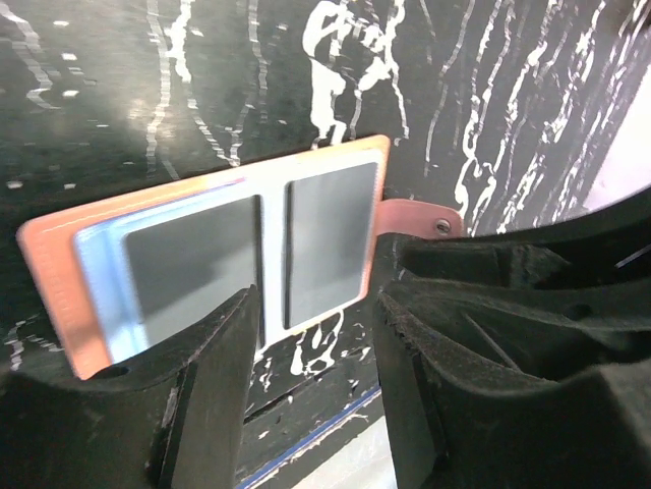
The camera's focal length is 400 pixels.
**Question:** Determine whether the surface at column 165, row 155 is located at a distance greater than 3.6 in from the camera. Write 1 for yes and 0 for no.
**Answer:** 1

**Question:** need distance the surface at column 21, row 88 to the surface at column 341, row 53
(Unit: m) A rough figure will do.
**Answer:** Roughly 0.11 m in a straight line.

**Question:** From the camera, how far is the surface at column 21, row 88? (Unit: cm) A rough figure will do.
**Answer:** Looks like 10 cm.

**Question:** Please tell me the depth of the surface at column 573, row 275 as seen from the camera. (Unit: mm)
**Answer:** Around 176 mm.

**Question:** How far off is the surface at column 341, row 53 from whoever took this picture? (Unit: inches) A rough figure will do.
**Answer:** About 6 in.

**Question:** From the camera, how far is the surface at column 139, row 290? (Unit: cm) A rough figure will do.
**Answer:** The depth is 14 cm.

